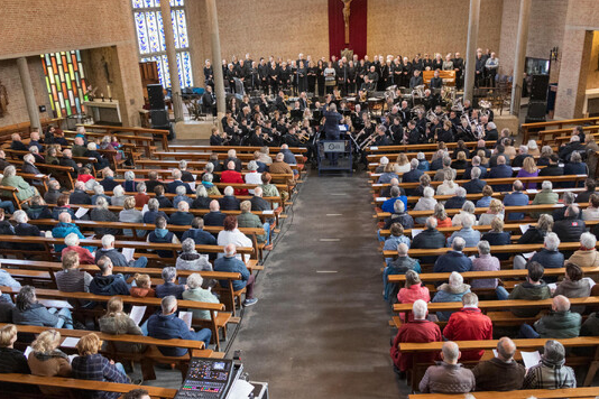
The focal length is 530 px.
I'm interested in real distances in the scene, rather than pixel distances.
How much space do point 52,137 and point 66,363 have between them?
934 centimetres

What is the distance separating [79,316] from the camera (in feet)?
20.1

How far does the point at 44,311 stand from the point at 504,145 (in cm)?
833

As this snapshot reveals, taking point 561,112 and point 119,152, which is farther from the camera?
point 561,112

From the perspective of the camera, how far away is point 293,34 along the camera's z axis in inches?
834

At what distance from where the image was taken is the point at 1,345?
4.56 meters

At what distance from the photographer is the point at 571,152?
32.0 feet

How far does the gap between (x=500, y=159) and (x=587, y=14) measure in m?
8.51

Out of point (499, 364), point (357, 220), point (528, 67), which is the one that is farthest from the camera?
point (528, 67)

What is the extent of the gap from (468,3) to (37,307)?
19.2 meters

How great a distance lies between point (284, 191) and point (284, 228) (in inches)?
32.8

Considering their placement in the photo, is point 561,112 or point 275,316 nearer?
point 275,316

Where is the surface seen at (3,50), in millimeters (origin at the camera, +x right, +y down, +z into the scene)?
(-7156, -3602, 12908)

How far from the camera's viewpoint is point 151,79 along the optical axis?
19295 millimetres

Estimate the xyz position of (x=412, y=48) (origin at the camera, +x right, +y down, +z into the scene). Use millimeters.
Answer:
(4505, -6029, 20872)

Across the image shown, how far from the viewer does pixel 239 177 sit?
950 cm

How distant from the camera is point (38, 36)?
14.0 metres

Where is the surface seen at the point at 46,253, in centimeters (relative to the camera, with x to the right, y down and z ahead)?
(-350, 75, 738)

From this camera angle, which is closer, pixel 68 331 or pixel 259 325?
pixel 68 331

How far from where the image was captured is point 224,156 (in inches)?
454

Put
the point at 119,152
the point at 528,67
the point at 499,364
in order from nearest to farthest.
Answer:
the point at 499,364, the point at 119,152, the point at 528,67

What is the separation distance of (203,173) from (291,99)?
27.1 feet

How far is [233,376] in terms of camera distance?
3.85 m
